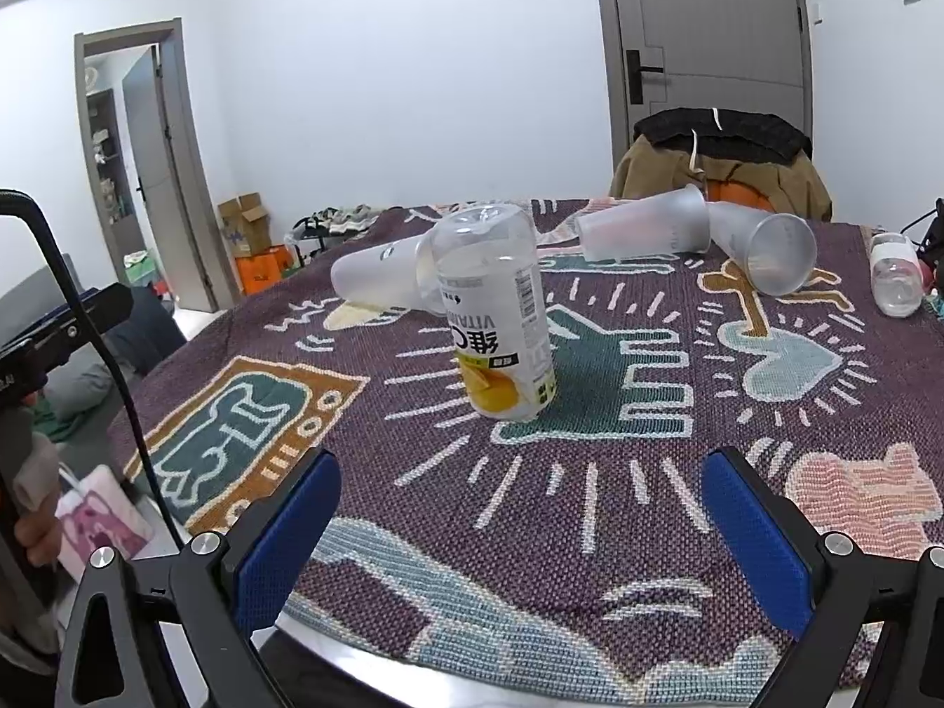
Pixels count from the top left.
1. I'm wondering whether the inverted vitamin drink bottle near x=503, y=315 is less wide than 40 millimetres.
no
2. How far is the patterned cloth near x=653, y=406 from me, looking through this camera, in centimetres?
Its depth is about 28.0 centimetres.
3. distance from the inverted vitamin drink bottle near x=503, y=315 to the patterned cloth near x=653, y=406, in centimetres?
It's about 12.2 centimetres.
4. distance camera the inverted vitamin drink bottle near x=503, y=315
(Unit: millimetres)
246 millimetres, roughly.
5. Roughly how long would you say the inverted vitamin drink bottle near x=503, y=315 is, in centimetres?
About 13.7 centimetres, I think.
